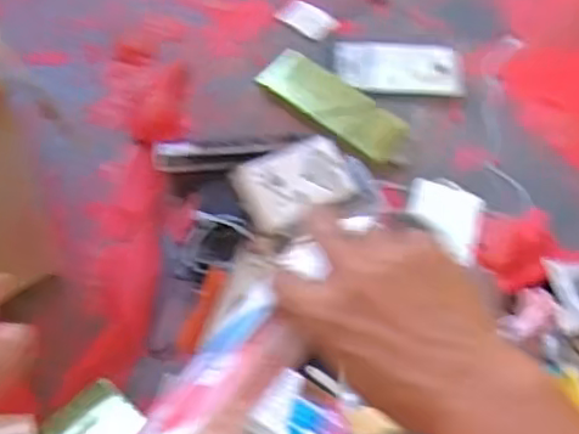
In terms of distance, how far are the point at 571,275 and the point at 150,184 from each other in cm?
49.7

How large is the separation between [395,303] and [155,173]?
623 millimetres

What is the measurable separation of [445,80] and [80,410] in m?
0.619

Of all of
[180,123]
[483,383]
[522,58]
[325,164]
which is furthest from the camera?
[522,58]

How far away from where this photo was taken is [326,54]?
1.046m

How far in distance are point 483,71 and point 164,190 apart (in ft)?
1.587

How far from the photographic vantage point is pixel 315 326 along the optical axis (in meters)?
0.339

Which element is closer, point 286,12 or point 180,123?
point 180,123

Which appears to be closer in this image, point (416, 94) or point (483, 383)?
point (483, 383)

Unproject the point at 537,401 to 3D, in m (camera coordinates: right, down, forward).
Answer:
(0.098, 0.073, 0.297)

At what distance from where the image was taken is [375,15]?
1.132 m

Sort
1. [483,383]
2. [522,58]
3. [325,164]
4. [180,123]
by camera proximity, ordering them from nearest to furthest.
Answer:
[483,383] → [325,164] → [180,123] → [522,58]

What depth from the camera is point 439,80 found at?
3.333ft

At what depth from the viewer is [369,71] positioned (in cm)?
102.5

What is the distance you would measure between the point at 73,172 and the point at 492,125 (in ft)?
1.738

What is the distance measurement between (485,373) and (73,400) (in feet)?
1.826

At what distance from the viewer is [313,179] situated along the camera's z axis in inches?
32.93

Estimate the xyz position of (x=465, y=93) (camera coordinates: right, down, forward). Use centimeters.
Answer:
(23.7, -16.7, 101.7)

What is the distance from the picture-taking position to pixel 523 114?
41.26 inches

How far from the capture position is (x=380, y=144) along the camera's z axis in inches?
37.08

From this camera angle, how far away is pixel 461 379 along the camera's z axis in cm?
30.7

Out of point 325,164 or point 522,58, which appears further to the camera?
point 522,58

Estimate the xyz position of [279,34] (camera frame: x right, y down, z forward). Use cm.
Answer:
(-1.4, -25.6, 106.4)
